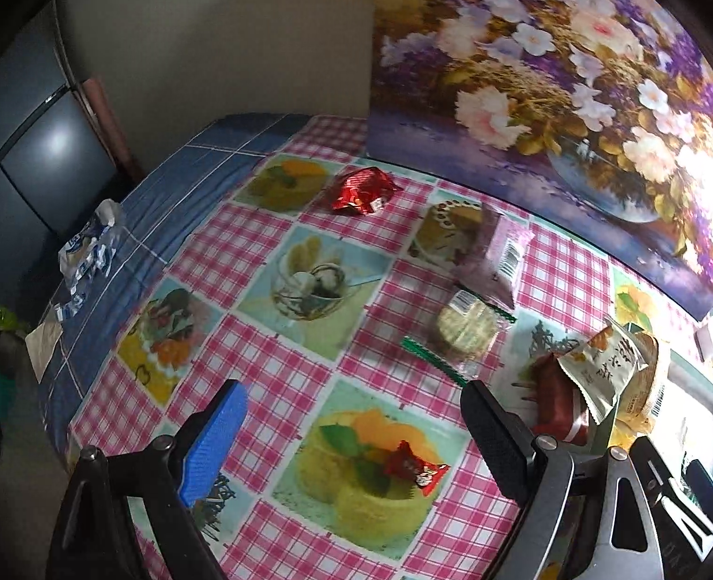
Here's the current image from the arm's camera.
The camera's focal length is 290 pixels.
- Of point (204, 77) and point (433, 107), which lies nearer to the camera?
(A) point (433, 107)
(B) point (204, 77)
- (A) point (433, 107)
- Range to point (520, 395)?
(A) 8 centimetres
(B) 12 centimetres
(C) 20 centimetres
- (C) 20 centimetres
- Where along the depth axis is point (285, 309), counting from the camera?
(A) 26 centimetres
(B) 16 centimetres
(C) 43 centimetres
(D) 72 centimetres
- (A) 26 centimetres
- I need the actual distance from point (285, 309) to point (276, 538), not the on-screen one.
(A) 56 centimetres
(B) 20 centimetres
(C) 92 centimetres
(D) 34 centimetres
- (B) 20 centimetres
